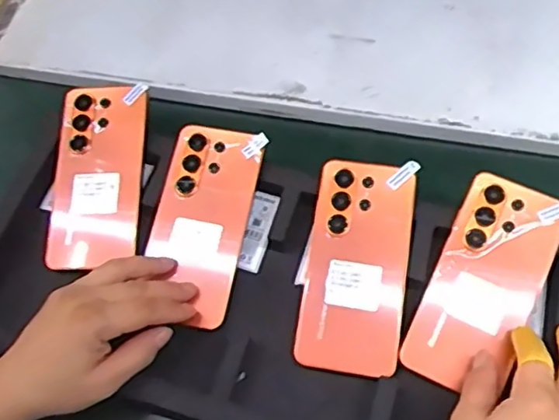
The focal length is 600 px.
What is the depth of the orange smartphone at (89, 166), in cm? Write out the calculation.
Edge pixels: (105, 86), (89, 269)
Real size parallel to the image plane ≈ 15.7 cm
Size in pixels = sqrt((105 - 89)^2 + (269 - 86)^2) = 184 px
Depth = focal length * real size / size in pixels = 600 * 15.7 / 184 = 51.2 cm
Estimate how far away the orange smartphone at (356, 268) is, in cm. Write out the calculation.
Edge pixels: (367, 163), (343, 373)
Real size parallel to the image plane ≈ 16.6 cm
Size in pixels = sqrt((367 - 343)^2 + (373 - 163)^2) = 211 px
Depth = focal length * real size / size in pixels = 600 * 16.6 / 211 = 47.2 cm
